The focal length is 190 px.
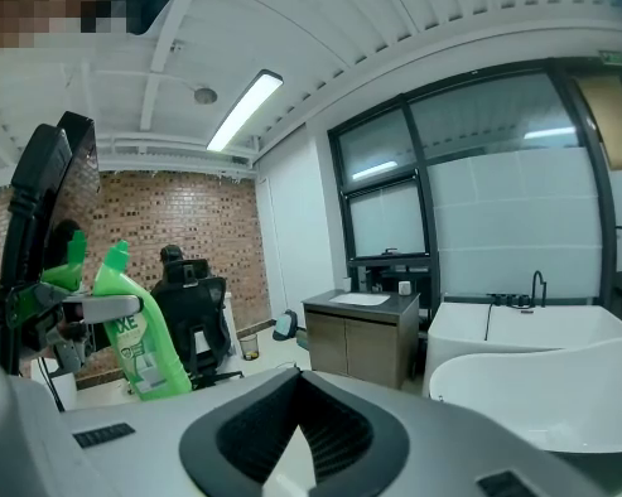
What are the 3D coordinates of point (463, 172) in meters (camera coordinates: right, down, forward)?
(1.302, -0.690, 1.378)

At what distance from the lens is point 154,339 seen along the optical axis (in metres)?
0.179

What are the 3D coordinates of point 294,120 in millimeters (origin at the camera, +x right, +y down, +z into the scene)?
(-177, -1518, 2077)

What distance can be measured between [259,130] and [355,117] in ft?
4.017

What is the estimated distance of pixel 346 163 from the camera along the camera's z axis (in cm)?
220.6

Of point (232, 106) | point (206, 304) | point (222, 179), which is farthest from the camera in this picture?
point (222, 179)

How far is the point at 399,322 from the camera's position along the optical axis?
3.061ft

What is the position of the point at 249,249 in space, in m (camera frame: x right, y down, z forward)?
(-0.919, -0.002, 2.760)

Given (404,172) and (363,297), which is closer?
(363,297)

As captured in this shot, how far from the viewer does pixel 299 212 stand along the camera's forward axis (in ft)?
7.486

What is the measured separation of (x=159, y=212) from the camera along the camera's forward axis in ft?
6.282

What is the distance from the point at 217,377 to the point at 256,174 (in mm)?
2753

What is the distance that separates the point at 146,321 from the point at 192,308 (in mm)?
1095

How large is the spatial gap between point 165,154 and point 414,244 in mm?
3038

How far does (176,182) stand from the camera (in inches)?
82.09

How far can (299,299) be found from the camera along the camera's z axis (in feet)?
7.836

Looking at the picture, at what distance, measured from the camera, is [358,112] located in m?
1.928

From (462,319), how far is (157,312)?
1.574 m

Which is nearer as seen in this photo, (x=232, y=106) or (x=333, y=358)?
(x=333, y=358)

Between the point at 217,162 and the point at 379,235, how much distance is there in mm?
2326

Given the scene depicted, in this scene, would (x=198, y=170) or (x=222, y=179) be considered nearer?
(x=198, y=170)

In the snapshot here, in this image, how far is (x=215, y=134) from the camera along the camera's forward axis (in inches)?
65.11

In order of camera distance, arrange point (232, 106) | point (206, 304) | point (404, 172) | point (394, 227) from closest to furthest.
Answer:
1. point (206, 304)
2. point (232, 106)
3. point (404, 172)
4. point (394, 227)
